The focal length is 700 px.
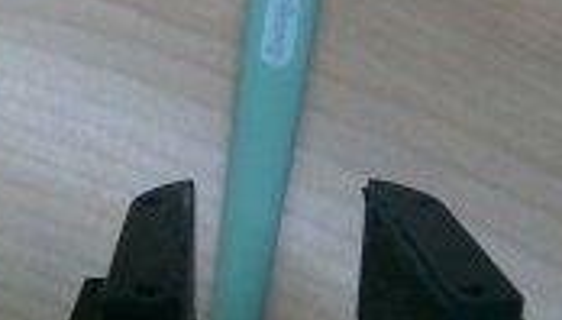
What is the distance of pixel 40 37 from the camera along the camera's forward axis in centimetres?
15.2

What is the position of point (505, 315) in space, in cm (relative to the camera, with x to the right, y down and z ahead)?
(2.3, 1.6, 7.5)

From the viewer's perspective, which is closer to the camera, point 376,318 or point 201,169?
point 376,318

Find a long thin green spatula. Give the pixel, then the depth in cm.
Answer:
(269, 111), 14.9 cm

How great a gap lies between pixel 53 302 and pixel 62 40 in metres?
0.057

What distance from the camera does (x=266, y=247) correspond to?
0.145 metres

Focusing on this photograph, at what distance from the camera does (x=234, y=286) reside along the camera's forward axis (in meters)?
0.143

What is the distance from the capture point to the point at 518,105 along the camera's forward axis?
16.1 centimetres

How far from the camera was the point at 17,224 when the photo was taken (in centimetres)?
14.2

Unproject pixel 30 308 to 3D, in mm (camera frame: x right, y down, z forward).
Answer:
(-51, 31, 139)

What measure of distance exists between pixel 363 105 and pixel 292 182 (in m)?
0.023

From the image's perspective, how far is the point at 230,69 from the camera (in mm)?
155

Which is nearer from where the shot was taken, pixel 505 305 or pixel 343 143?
pixel 505 305

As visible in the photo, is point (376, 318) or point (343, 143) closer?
point (376, 318)

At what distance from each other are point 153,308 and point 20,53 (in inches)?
3.81

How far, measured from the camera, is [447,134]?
15.7 cm

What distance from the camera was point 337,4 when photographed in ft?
0.528

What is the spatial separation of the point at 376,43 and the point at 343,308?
59 mm
